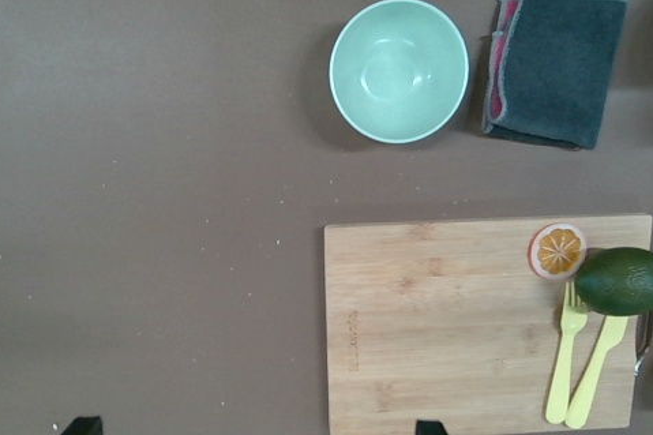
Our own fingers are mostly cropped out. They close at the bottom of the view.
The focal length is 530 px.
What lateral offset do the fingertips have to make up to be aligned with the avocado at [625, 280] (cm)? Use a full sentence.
With respect to the gripper tips, the lateral displacement of the avocado at [625, 280] is 31.2 cm to the right.
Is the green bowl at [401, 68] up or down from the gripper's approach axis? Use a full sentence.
In the gripper's frame, pointing straight at the green bowl at [401, 68] requires the gripper to move up.
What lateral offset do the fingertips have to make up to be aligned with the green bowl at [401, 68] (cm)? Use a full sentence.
With respect to the gripper tips, the lateral displacement of the green bowl at [401, 68] is 10.9 cm to the right.
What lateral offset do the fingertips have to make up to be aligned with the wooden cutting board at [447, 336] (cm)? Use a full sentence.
With respect to the gripper tips, the lateral displacement of the wooden cutting board at [447, 336] is 16.9 cm to the right.
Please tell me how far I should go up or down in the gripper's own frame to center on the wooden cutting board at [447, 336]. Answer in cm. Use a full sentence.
In gripper coordinates, the vertical correction needed to align with the wooden cutting board at [447, 336] is 8.3 cm down.
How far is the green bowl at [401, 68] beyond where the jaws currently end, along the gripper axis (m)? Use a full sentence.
The axial distance from the jaws to the green bowl at [401, 68] is 0.347 m.
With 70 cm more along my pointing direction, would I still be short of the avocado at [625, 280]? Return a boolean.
False
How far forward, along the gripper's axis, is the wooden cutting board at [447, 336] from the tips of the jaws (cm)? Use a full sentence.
In the gripper's forward direction, the gap from the tips to the wooden cutting board at [447, 336] measures 37.5 cm.
